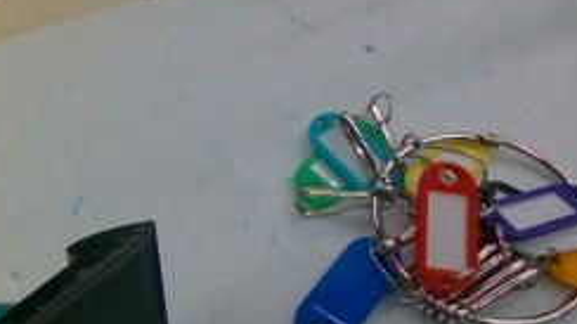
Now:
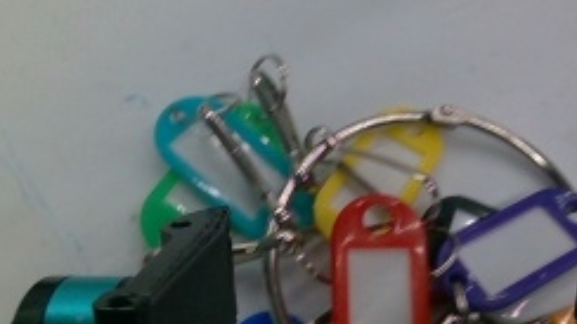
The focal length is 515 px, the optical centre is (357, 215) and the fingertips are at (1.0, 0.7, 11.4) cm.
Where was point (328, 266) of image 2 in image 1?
[414, 205]
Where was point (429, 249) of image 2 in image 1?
[478, 202]
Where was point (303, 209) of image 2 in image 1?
[398, 181]
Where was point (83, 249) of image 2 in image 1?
[255, 194]
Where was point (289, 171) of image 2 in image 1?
[390, 157]
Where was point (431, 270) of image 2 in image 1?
[479, 212]
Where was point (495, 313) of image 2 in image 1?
[520, 244]
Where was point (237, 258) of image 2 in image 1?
[355, 203]
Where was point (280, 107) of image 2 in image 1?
[386, 124]
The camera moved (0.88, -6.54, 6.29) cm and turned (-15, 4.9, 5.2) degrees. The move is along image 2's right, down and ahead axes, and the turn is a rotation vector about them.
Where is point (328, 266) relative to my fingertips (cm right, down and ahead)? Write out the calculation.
Match in image 1: (414, 205)
Lens distortion: small
Corrected for the turn = (414, 205) rotated by (15, -4.9, -5.2) degrees = (363, 63)
Disparity in y = 63 - 266 = -203 px
Pixels from centre = 63 - 215 = -152 px
Depth = (focal length * move down - pixels from centre * move ahead) / disparity = (515 * (-6.54) - (-152) * 6.29) / (-203) = (-3368.1 - (-956.08)) / (-203) = -2412.02 / (-203) = 11.9 cm
Right of the camera = (x - centre x) * depth / focal length = (328 - 357) * 11.9 / 515 = -0.7 cm
Down from the camera = (y - centre y) * depth / focal length = (266 - 215) * 11.9 / 515 = 1.2 cm
From the fingertips = (right, down, depth) - fingertips = (-0.7, 1.2, 11.9) - (1.0, 0.7, 11.4) = (-1.7, 0.5, 0.5) cm
Between the fingers? yes
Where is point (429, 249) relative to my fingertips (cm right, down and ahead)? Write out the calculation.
Match in image 1: (478, 202)
Lens distortion: small
Corrected for the turn = (478, 202) rotated by (15, -4.9, -5.2) degrees = (428, 55)
Disparity in y = 55 - 249 = -194 px
Pixels from centre = 55 - 215 = -160 px
Depth = (focal length * move down - pixels from centre * move ahead) / disparity = (515 * (-6.54) - (-160) * 6.29) / (-194) = (-3368.1 - (-1006.4)) / (-194) = -2361.7 / (-194) = 12.2 cm
Right of the camera = (x - centre x) * depth / focal length = (429 - 357) * 12.2 / 515 = 1.7 cm
Down from the camera = (y - centre y) * depth / focal length = (249 - 215) * 12.2 / 515 = 0.8 cm
From the fingertips = (right, down, depth) - fingertips = (1.7, 0.8, 12.2) - (1.0, 0.7, 11.4) = (0.7, 0.1, 0.8) cm
Between the fingers? maybe
